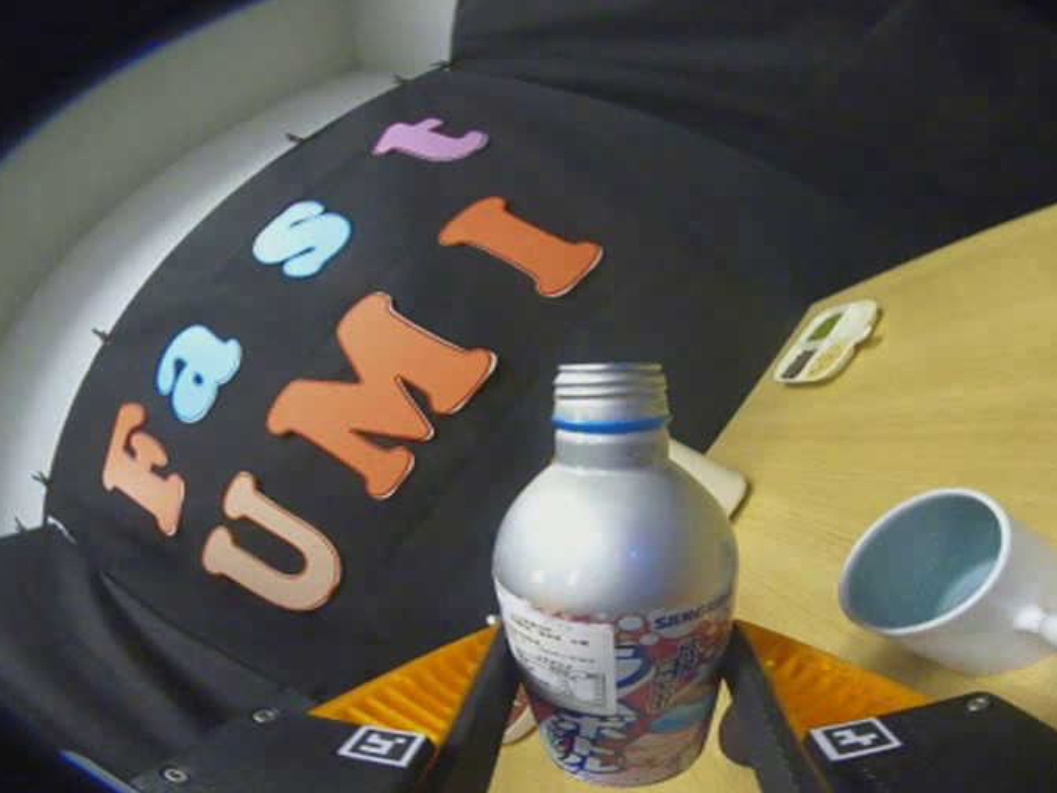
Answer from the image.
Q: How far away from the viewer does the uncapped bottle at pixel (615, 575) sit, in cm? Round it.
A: 10 cm
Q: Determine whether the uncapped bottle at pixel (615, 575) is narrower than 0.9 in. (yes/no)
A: no
